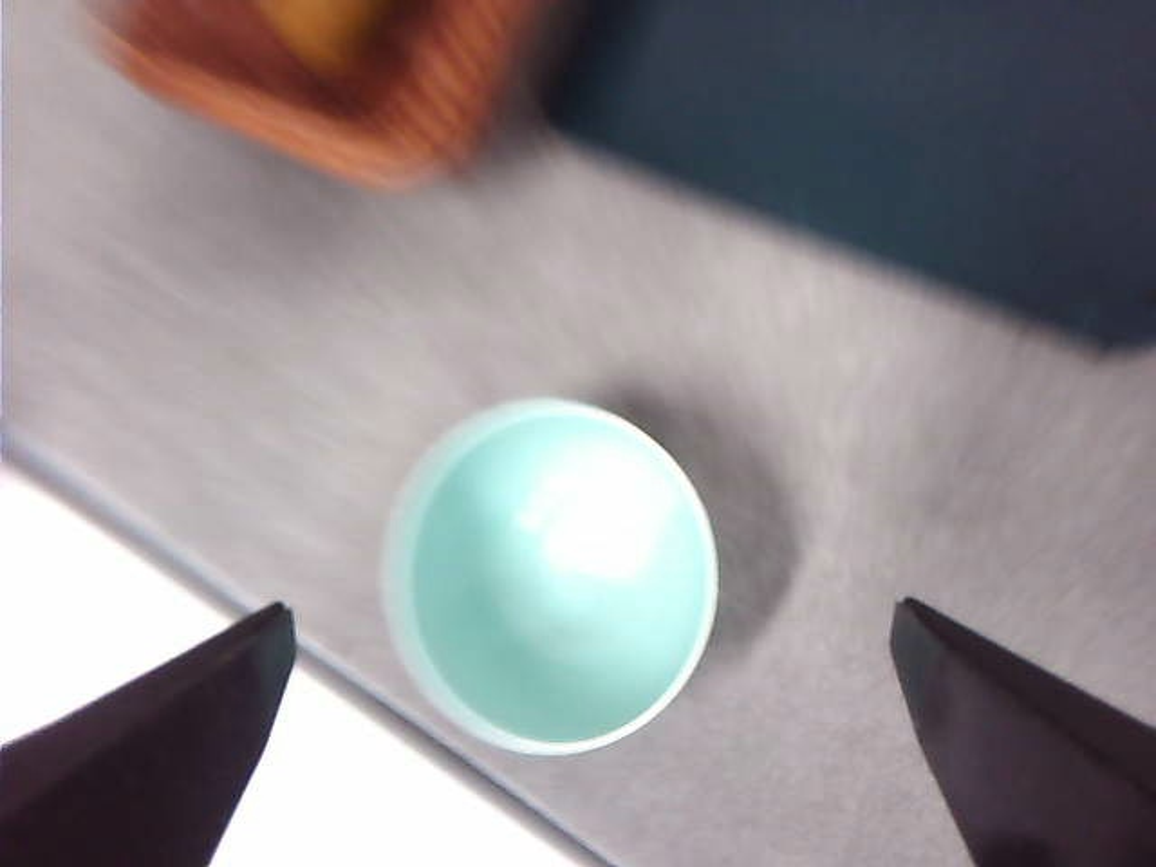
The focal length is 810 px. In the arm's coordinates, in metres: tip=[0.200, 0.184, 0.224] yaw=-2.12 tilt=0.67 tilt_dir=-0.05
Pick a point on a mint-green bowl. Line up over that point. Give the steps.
Mint-green bowl: pixel (551, 568)
Going straight down, the gripper lands at: (778, 612)
Offset right in the image ≈ -0.090 m
Offset up in the image ≈ 0.017 m
Image right, in the arm's axes = (cos(yaw), sin(yaw)) = (cos(-2.12), sin(-2.12)) = (-0.522, -0.853)
Image up, in the arm's axes = (-sin(yaw), cos(yaw)) = (0.853, -0.522)
Move = offset right × image right + offset up × image up = -0.090 × (-0.522, -0.853) + 0.017 × (0.853, -0.522) = (0.061, 0.068) m
New position = tip + move = (0.200, 0.184) + (0.061, 0.068) = (0.261, 0.252) m
Length of the move = √(0.061² + 0.068²) = 0.091 m
Lined up before moving (within 0.02 m)? 0.091 ≥ 0.02, so no
